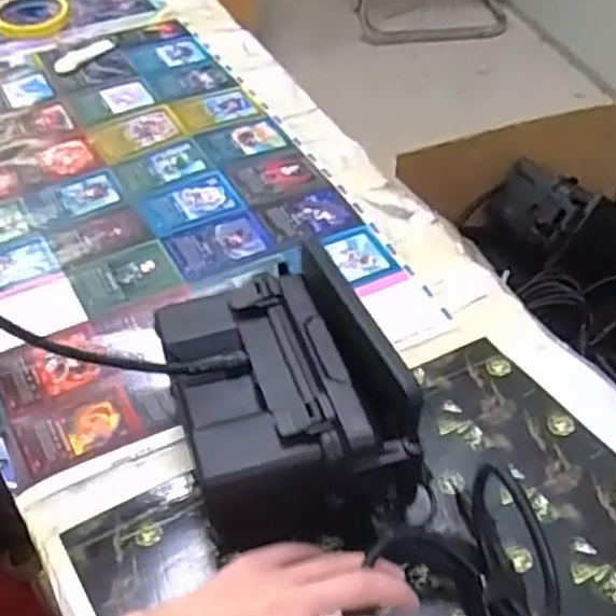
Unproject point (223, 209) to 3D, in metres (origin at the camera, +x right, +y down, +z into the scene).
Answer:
(-0.080, -0.085, 0.736)

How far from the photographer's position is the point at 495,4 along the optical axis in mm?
2581

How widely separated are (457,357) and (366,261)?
0.421 feet

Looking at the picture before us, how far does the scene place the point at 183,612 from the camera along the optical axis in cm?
41.1

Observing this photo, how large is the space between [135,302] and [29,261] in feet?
0.372

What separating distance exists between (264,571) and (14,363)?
29.3cm

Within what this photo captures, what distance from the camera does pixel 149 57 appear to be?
3.048ft

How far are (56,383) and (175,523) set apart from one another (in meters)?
0.165

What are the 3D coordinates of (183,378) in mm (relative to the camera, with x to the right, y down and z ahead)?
(-81, 47, 491)

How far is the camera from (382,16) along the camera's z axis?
2680mm

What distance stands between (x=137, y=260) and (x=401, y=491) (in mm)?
324

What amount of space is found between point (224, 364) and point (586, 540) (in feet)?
0.887

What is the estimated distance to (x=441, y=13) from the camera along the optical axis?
2.616 metres

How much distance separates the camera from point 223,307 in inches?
20.47

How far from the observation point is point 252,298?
51.6 centimetres

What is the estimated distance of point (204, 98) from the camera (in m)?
0.860

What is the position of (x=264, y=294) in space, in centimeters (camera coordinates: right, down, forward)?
(-3.0, -0.6, 51.5)

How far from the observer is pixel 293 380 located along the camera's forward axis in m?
0.467
